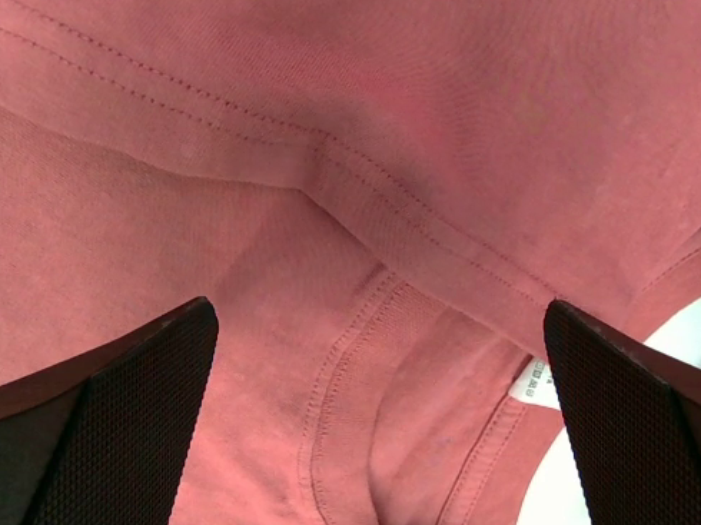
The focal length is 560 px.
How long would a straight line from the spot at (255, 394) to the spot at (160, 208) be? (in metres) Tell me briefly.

I'd say 0.066 meters.

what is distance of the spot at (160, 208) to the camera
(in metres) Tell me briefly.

Depth: 0.146 meters.

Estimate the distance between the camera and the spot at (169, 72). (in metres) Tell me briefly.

It's 0.127 meters away.

